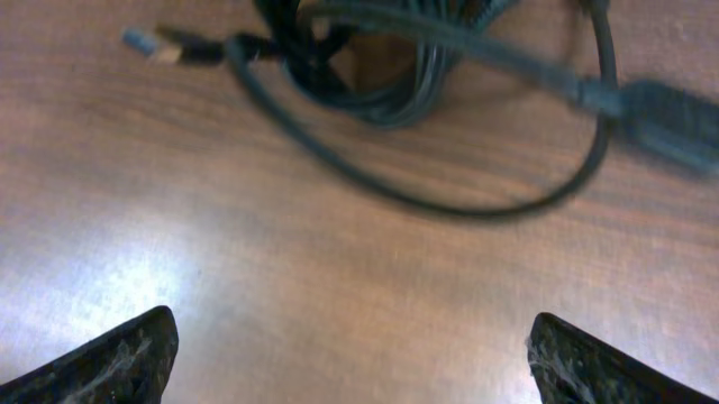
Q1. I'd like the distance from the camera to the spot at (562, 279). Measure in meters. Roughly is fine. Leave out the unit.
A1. 0.17

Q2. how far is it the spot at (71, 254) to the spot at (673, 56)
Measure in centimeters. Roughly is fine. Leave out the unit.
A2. 38

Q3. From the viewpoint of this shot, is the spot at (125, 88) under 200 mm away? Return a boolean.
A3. False

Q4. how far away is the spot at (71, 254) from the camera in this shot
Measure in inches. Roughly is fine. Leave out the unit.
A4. 11

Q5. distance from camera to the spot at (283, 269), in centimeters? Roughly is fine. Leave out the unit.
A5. 22

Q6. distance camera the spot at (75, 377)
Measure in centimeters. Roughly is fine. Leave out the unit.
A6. 6

